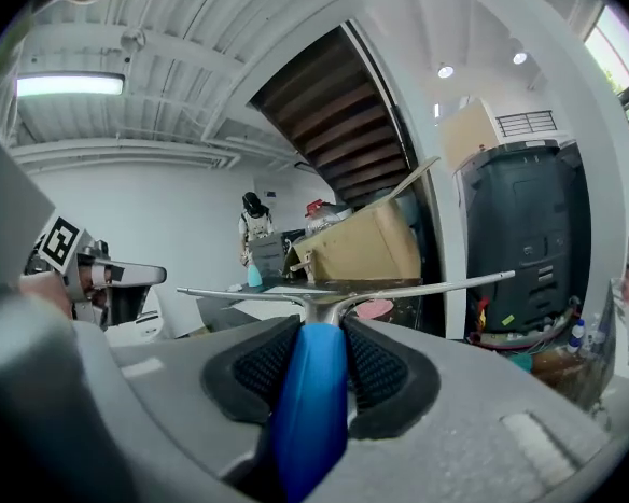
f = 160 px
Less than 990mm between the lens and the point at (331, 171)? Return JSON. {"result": false}
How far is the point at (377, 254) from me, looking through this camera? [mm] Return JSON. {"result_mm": 602}
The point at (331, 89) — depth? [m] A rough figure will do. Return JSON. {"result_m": 1.17}
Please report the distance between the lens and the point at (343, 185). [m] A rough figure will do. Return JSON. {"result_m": 2.40}
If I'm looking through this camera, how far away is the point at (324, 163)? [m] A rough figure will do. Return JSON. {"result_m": 2.05}
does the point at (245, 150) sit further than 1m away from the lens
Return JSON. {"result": true}
